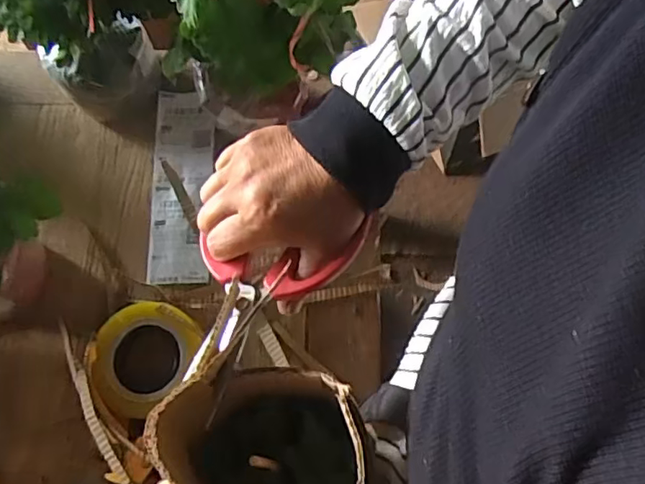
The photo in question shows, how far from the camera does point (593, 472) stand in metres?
0.167

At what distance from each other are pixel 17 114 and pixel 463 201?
90.7 cm

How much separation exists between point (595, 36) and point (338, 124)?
178 mm

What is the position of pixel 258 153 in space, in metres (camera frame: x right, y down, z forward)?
(-0.042, -0.058, 0.376)

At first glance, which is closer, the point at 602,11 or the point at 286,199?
the point at 602,11

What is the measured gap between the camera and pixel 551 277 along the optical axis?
0.645 feet

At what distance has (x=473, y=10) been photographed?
33.6cm

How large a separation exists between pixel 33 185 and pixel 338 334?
1.189ft

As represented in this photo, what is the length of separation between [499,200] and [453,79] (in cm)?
15.2

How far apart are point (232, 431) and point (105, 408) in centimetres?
24.8

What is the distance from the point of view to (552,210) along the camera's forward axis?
20.0cm

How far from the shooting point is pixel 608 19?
8.14 inches

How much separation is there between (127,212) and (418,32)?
1.581 ft

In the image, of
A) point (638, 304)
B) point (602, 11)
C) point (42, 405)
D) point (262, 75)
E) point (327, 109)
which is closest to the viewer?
point (638, 304)

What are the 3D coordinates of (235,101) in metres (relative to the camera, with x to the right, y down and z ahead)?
(-0.097, -0.157, 0.638)

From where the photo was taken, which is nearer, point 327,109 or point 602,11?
point 602,11

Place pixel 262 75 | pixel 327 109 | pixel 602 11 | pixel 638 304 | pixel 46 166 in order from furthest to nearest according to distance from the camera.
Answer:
pixel 46 166 > pixel 262 75 > pixel 327 109 > pixel 602 11 > pixel 638 304

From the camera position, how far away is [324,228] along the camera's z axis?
0.370 metres

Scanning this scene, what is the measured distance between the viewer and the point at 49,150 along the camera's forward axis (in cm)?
72.6

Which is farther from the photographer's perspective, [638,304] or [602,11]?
[602,11]

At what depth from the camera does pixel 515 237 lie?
21.2cm

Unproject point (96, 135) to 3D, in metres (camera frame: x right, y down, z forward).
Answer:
(-0.290, -0.137, 0.739)

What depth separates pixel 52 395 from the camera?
64.1cm
